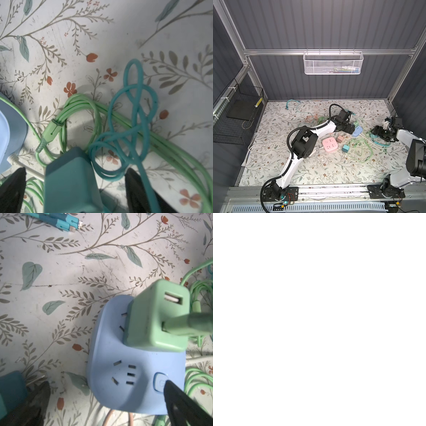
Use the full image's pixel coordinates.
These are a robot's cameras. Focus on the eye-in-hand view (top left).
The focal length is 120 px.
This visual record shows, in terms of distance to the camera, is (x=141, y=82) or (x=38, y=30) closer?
(x=141, y=82)

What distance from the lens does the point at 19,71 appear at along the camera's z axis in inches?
5.81

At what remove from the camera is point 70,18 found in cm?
12.9

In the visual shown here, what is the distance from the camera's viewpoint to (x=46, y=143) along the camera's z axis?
126 mm

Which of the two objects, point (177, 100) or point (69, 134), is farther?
point (69, 134)

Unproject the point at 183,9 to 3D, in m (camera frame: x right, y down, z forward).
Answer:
(0.057, -0.070, 0.112)

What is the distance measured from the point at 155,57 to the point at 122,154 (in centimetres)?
8.1

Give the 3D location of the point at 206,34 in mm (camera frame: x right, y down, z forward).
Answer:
(70, -50, 111)

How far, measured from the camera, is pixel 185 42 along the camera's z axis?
0.113 m

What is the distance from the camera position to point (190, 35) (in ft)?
0.369

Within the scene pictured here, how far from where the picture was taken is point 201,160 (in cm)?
11.6

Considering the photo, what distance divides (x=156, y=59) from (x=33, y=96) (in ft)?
0.461

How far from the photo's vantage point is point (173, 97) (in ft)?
0.384

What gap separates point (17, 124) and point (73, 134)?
7.3cm

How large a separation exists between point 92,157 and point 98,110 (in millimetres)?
40

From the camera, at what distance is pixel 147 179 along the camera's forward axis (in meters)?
0.085
